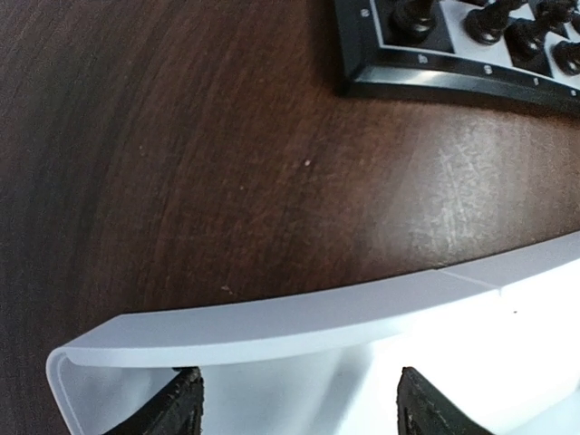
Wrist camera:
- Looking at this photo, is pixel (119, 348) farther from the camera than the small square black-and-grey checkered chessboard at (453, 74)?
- no
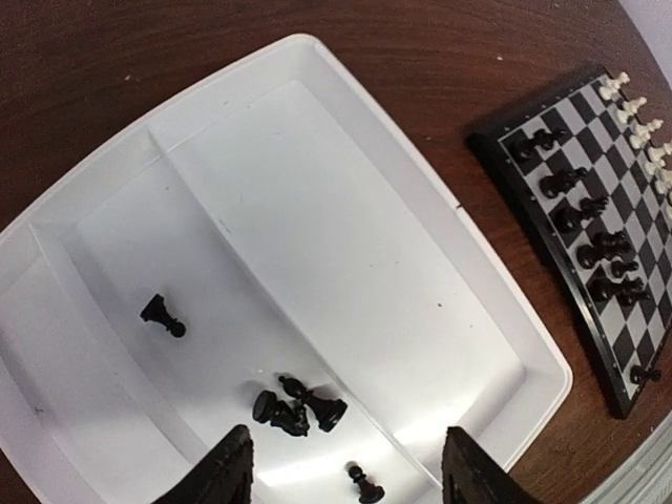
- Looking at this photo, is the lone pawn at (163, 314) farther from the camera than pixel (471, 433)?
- no
